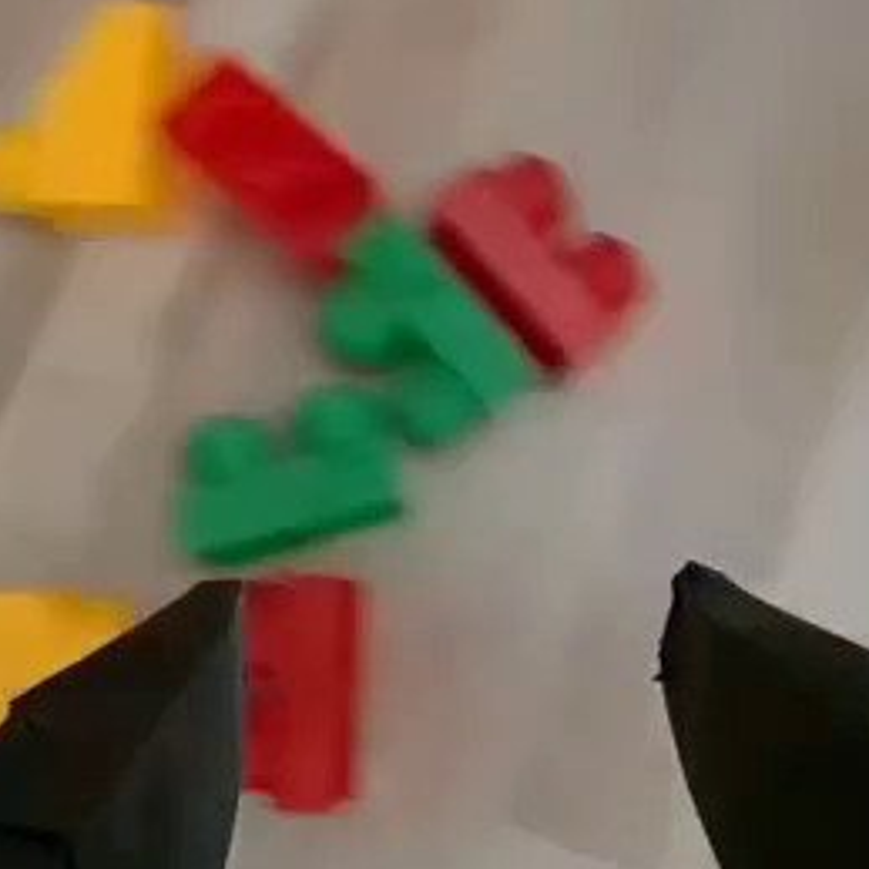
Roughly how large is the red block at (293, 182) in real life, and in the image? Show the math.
Physical span: about 6.2 cm
Endpoints: (192, 90), (348, 232)
Span in pixels = sqrt((348 - 192)^2 + (232 - 90)^2) = 211 px
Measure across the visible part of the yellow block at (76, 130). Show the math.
Physical span: about 5.6 cm
Endpoints: (70, 230), (83, 39)
Span in pixels = sqrt((83 - 70)^2 + (230 - 39)^2) = 191 px
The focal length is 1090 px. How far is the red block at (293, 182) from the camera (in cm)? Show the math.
Depth = focal length * physical span / span in pixels = 1090 * 6.2 / 211 = 32.0 cm
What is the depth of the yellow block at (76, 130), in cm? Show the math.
Depth = focal length * physical span / span in pixels = 1090 * 5.6 / 191 = 32.0 cm
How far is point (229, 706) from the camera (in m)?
0.098
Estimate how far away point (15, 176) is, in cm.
32.1
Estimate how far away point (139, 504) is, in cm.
33.1
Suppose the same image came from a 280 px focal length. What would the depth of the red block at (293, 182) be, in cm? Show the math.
Depth = focal length * physical span / span in pixels = 280 * 6.2 / 211 = 8.2 cm
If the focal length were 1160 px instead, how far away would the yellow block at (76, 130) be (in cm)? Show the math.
Depth = focal length * physical span / span in pixels = 1160 * 5.6 / 191 = 34.0 cm
